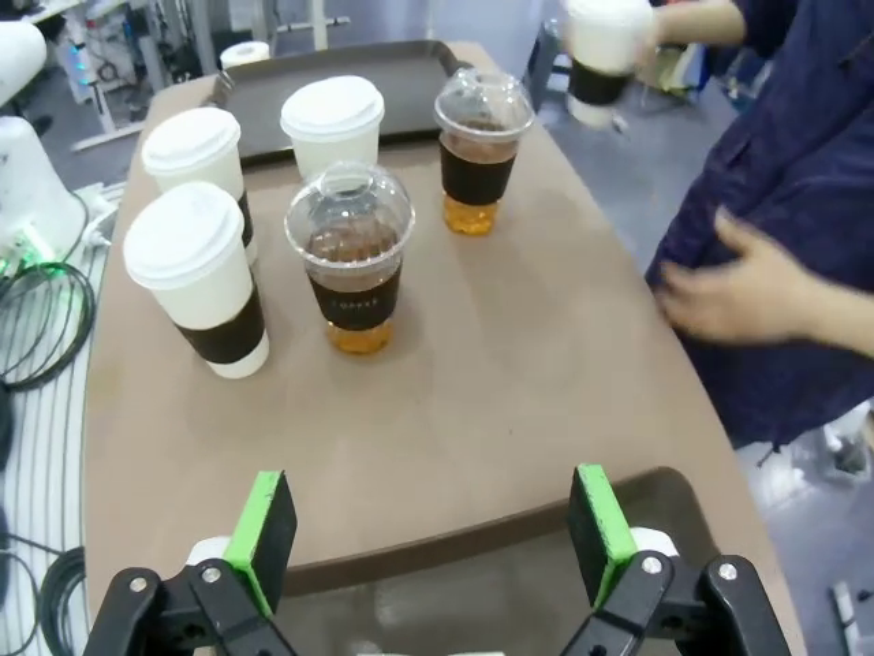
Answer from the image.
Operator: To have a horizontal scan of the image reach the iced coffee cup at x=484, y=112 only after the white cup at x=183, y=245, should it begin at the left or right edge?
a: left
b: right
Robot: a
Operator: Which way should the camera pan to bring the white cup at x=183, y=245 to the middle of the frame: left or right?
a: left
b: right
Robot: a
